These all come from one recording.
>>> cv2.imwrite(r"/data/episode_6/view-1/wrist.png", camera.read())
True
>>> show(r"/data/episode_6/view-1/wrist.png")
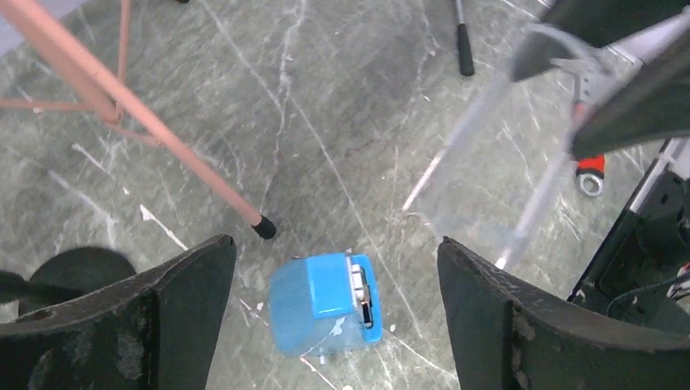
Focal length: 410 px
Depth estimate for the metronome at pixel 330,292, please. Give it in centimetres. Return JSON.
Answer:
{"value_cm": 24.6}
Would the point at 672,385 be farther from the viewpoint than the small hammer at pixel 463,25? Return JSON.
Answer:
{"value": false}
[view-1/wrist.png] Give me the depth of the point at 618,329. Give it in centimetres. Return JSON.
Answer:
{"value_cm": 6.8}
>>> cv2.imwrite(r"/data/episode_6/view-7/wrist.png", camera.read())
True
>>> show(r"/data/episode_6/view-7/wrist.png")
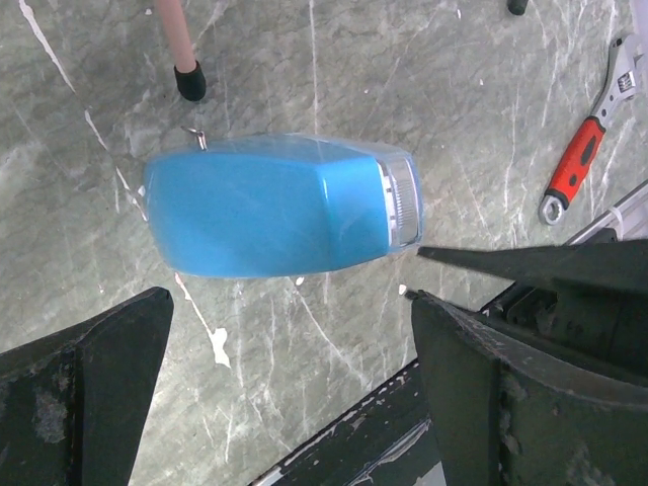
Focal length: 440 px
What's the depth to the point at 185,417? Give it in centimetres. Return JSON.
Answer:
{"value_cm": 33.6}
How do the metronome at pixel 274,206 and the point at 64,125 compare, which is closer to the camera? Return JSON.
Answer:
{"value": "metronome at pixel 274,206"}
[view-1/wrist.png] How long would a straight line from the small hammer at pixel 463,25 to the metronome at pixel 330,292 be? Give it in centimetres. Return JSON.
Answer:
{"value_cm": 46.9}
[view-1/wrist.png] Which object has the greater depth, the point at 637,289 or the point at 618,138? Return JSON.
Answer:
{"value": "point at 637,289"}
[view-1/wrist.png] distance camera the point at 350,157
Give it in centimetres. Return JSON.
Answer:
{"value_cm": 49.5}
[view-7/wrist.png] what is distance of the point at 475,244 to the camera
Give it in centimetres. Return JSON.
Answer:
{"value_cm": 45.5}
